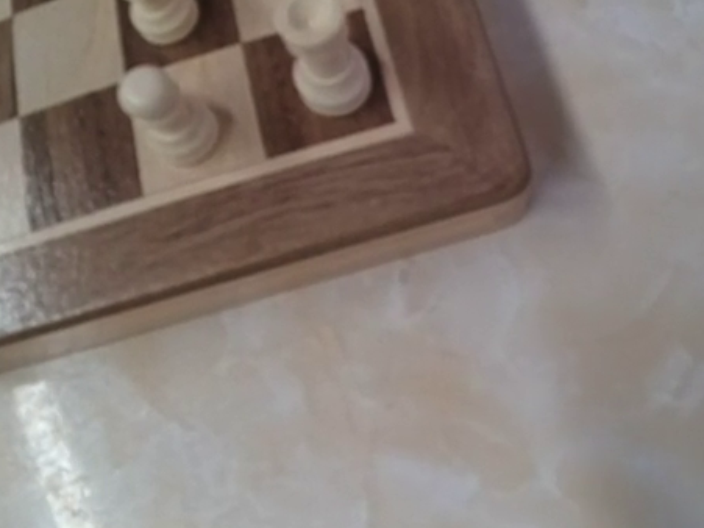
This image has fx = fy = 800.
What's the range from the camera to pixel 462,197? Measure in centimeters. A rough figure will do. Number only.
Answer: 17
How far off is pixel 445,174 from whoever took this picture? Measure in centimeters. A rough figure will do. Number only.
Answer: 17
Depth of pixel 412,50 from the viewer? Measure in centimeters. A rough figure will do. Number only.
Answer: 18
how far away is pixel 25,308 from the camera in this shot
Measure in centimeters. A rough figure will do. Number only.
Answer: 18
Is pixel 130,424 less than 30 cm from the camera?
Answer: yes
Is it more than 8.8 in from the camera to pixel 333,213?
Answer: no
